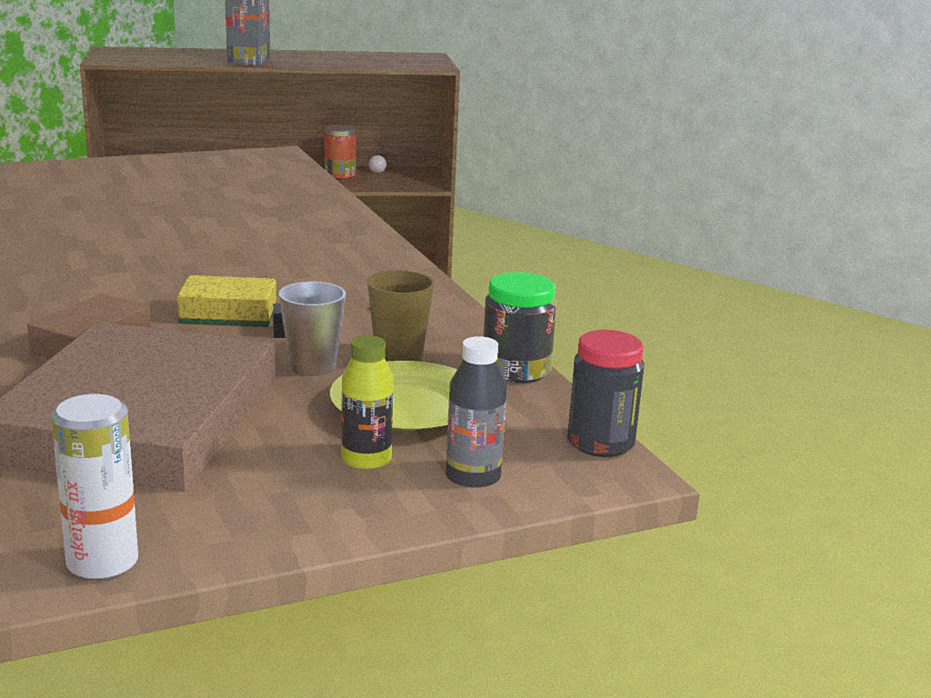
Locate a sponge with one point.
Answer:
(226, 301)

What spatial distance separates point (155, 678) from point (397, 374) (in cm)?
106.8

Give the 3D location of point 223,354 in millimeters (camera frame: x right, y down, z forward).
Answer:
(-239, 6, 1189)

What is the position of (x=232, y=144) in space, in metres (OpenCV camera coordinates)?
(-0.562, -0.494, 2.903)

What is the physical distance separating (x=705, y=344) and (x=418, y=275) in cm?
233.3

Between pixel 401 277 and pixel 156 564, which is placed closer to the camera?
pixel 156 564

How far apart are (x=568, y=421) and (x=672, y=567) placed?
137.7 centimetres

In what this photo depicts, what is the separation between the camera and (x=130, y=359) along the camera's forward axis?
117.0cm

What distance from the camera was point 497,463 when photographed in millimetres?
1060

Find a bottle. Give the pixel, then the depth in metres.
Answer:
[367, 405], 1.055 metres

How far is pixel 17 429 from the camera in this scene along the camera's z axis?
1.037m

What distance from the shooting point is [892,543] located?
255.0 cm

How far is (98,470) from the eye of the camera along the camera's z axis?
86.5 cm

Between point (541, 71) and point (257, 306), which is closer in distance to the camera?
point (257, 306)

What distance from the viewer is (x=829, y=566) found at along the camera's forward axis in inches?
96.68

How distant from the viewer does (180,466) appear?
1020 millimetres

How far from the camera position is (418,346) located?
1.281m

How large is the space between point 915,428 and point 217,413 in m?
2.403

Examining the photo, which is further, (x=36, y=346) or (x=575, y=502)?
(x=36, y=346)
